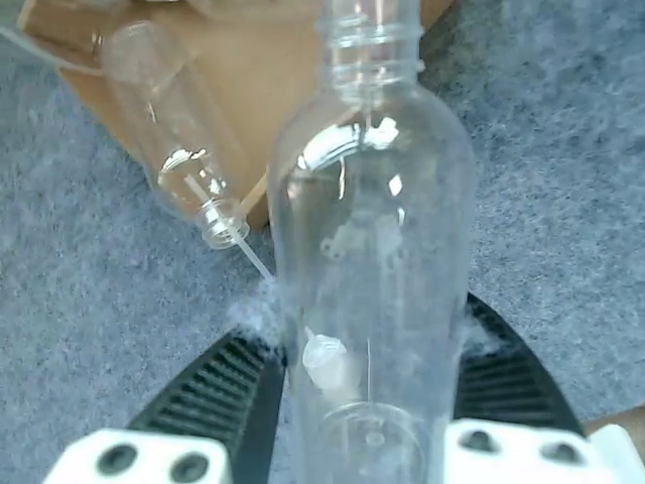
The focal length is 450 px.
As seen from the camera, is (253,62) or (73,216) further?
(73,216)

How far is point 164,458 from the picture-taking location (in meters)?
0.08

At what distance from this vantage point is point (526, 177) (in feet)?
0.62

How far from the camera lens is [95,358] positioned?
0.947 feet

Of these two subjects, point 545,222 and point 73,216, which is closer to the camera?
point 545,222

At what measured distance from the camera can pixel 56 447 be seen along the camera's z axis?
315 millimetres

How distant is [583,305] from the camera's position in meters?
0.19

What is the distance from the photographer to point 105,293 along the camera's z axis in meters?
0.28

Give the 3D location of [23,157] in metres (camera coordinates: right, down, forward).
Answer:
(-0.186, -0.053, 0.284)

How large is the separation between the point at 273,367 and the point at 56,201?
9.14 inches

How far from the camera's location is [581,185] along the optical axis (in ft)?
0.60

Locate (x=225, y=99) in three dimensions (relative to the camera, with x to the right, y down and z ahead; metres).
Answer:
(-0.049, -0.071, 0.227)

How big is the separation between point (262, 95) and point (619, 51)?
0.490 ft

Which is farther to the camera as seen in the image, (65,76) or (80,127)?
(80,127)

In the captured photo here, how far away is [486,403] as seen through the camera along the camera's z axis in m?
0.09

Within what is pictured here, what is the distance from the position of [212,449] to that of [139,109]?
0.633 ft

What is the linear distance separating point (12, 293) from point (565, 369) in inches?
13.06
